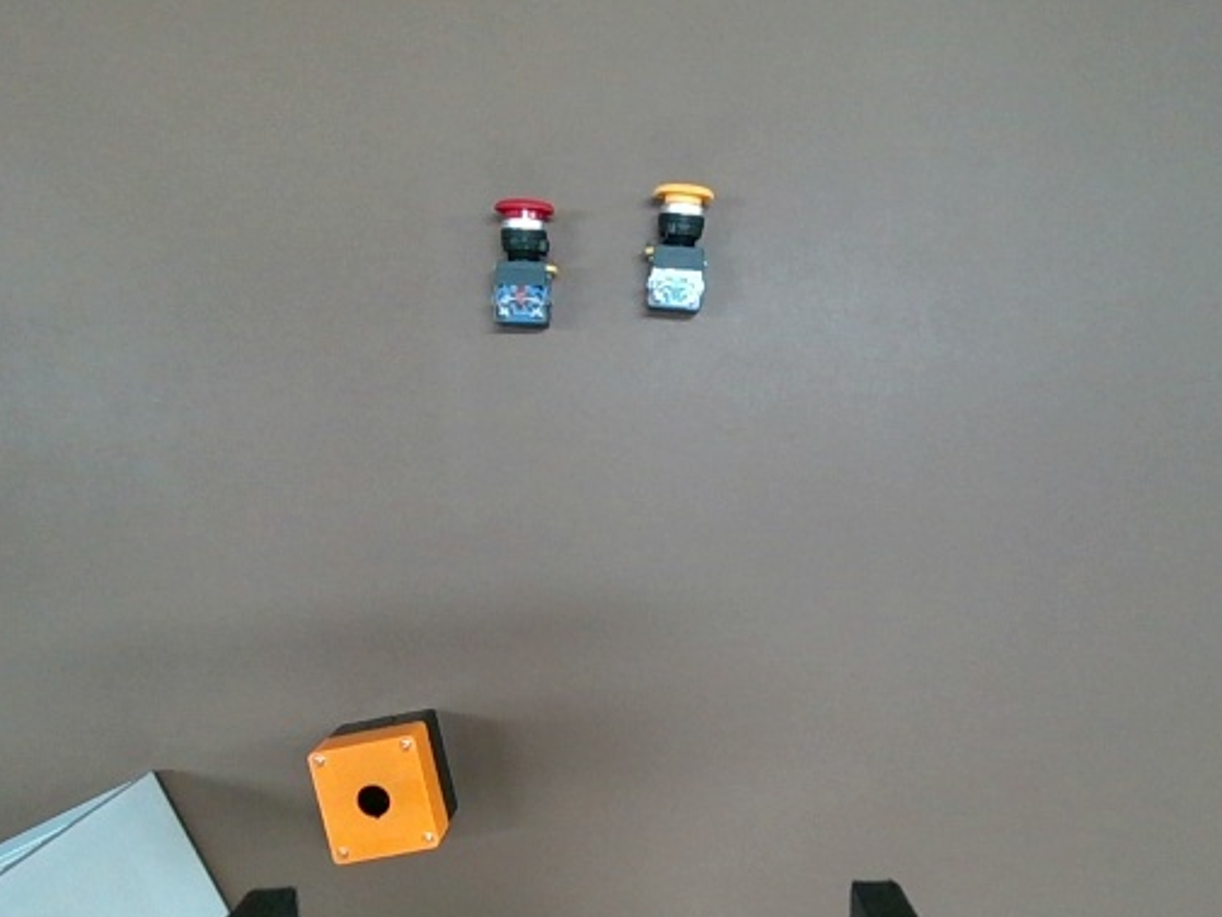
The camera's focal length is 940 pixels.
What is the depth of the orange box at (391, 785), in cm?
59.6
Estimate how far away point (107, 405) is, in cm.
63.5
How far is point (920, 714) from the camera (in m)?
0.66
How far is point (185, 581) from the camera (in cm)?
65.1
